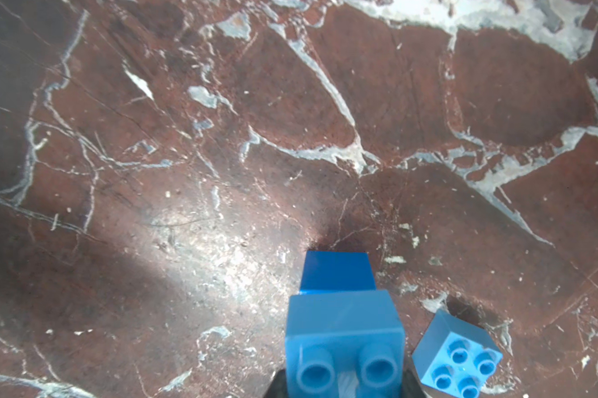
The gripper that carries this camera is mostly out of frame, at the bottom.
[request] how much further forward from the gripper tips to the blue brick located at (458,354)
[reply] roughly 4.7cm
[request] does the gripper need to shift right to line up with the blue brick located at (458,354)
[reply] yes
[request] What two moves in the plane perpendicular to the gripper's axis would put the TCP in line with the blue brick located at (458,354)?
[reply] right by 5.9cm and down by 4.2cm
